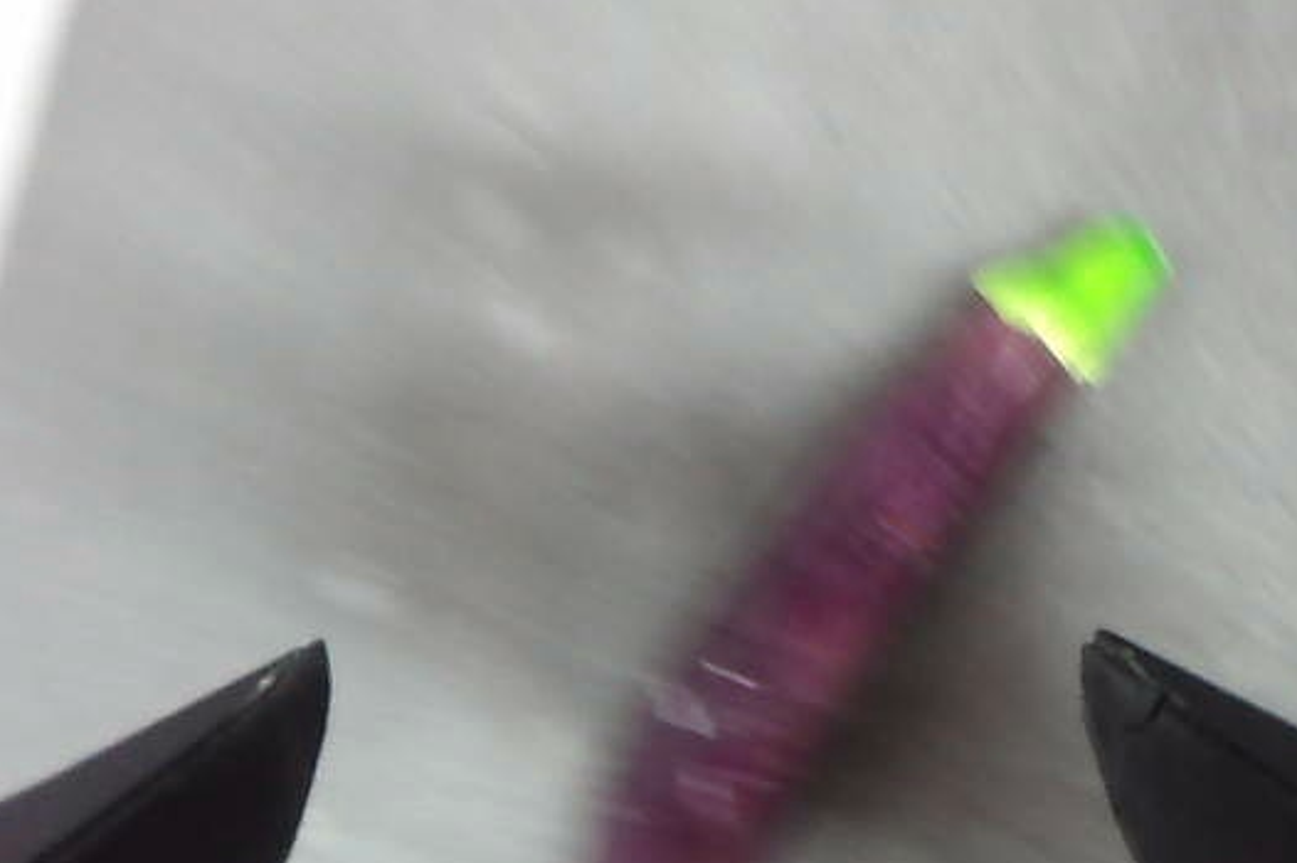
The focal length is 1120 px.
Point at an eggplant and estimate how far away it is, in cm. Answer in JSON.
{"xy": [851, 570], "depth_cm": 22.6}
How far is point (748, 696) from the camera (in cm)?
23.0
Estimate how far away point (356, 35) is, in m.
0.333
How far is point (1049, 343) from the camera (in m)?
0.223
